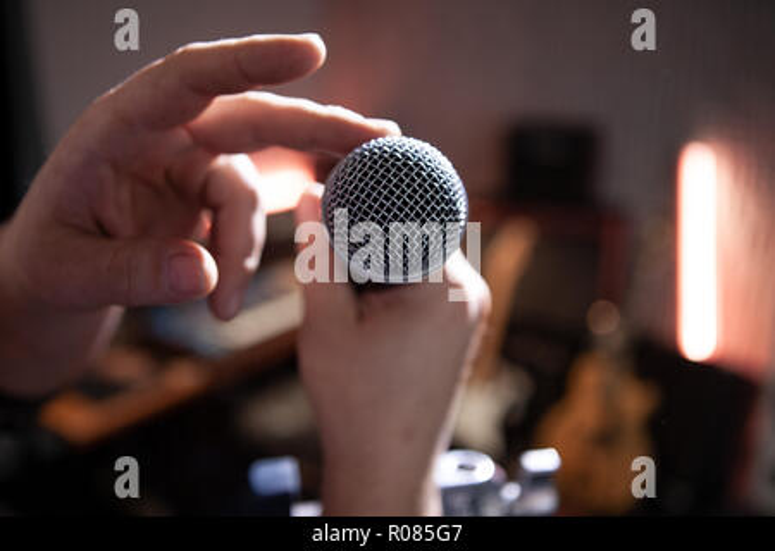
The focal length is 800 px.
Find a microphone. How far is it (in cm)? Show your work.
Location: (395, 210)
Edges: (378, 283), (412, 138)
Apparent size = sqrt((412 - 378)^2 + (283 - 138)^2) = 149 px
Real size ≈ 5.1 cm
Depth = focal length * real size / apparent size = 800 * 5.1 / 149 = 27.4 cm
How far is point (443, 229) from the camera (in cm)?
27.2
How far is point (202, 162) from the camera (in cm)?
36.7
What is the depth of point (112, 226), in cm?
34.1
